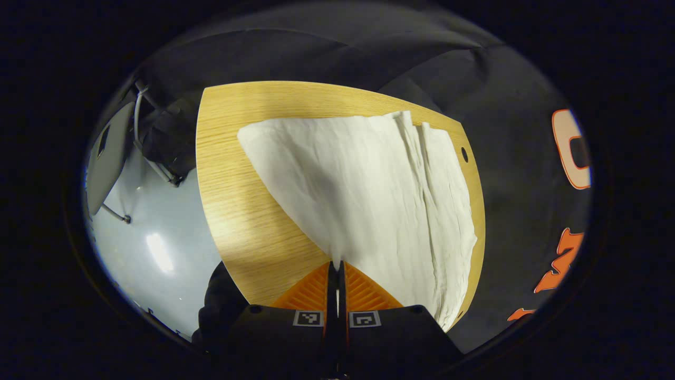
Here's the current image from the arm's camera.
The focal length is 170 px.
Query: Who is nearer to the camera, the point at column 450, row 132 or the point at column 239, row 246?
Result: the point at column 239, row 246
Query: Straight-line distance, the point at column 450, row 132 to the point at column 218, row 132?
Result: around 50.9 centimetres
Query: From this vantage point, how far off is the point at column 218, row 132?
Result: around 12.4 centimetres
Query: Nearer to camera: the point at column 426, row 300, or the point at column 358, row 221?
Result: the point at column 358, row 221
Query: Check which of the point at column 469, row 144 and the point at column 366, row 207 is farther from the camera.
Result: the point at column 469, row 144
